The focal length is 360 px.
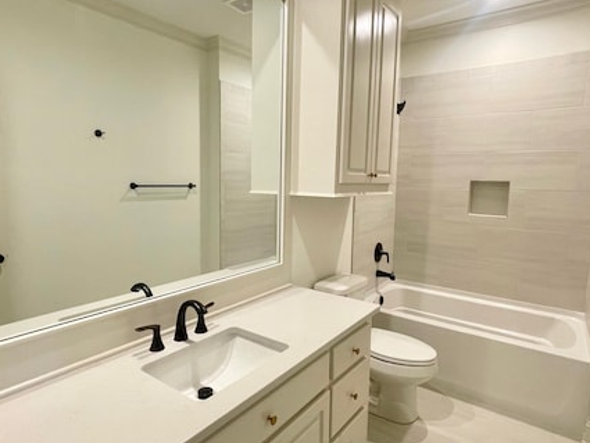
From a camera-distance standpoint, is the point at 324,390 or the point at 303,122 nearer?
the point at 324,390

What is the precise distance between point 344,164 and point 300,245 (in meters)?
0.51

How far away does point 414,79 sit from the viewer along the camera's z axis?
2.98 metres

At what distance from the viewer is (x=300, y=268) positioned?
197 centimetres

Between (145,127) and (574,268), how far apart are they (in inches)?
111

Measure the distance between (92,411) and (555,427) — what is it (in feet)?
7.70

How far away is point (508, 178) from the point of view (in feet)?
8.63

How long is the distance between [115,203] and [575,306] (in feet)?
9.66

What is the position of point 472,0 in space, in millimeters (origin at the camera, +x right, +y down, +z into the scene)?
(1157, -1436, 2360)

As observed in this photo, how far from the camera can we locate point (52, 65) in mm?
1577

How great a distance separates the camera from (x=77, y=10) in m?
1.58

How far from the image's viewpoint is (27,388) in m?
0.98

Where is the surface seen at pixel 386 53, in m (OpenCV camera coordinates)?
(0.49, -0.90, 1.94)

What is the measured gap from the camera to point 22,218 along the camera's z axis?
1.48 metres

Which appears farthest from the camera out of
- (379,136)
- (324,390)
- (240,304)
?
(379,136)

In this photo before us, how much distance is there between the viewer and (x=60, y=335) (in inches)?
41.9

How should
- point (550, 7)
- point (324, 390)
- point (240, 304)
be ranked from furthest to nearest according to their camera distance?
point (550, 7)
point (240, 304)
point (324, 390)

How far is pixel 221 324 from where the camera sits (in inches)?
56.7

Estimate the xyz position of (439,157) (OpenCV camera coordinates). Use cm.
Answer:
(116, -51, 291)

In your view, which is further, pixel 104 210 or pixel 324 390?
pixel 104 210

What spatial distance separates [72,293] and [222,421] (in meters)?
0.85

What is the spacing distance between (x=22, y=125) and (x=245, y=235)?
41.2 inches

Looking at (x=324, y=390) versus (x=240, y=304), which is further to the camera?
(x=240, y=304)
